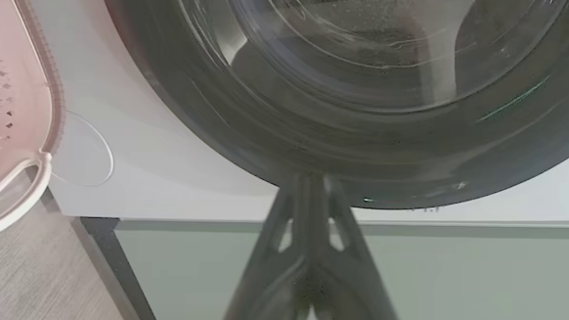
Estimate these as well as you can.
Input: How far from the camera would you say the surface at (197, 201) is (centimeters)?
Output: 61.0 cm
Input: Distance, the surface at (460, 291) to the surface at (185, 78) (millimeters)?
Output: 446 mm
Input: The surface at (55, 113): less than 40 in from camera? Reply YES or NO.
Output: YES
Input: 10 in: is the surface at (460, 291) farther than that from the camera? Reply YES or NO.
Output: YES
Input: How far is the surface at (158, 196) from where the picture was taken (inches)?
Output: 24.4 in
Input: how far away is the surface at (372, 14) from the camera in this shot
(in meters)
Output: 0.456 m
